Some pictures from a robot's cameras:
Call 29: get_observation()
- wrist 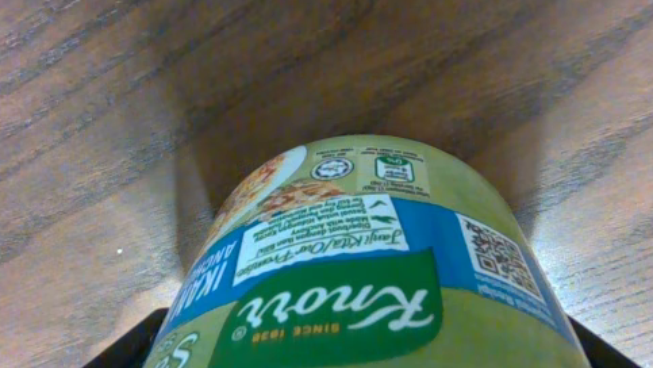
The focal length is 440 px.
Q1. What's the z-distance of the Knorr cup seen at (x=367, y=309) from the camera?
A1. Approximately 53 mm

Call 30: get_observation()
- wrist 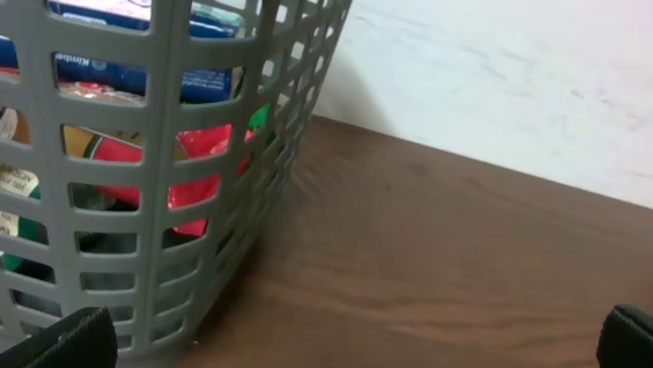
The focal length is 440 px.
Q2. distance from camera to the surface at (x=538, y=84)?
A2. Approximately 559 mm

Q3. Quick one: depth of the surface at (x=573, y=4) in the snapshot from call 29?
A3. Approximately 70 mm

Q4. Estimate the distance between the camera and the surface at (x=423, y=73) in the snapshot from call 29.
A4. Approximately 78 mm

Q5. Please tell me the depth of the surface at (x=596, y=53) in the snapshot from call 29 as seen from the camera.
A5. Approximately 73 mm

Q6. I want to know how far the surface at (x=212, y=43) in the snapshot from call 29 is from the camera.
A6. Approximately 79 mm

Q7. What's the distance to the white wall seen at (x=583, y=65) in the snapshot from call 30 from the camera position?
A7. Approximately 539 mm

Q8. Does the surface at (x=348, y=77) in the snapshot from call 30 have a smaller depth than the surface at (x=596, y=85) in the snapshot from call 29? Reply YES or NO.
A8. NO

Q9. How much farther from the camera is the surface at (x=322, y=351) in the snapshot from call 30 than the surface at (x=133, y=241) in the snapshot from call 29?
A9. 191 mm

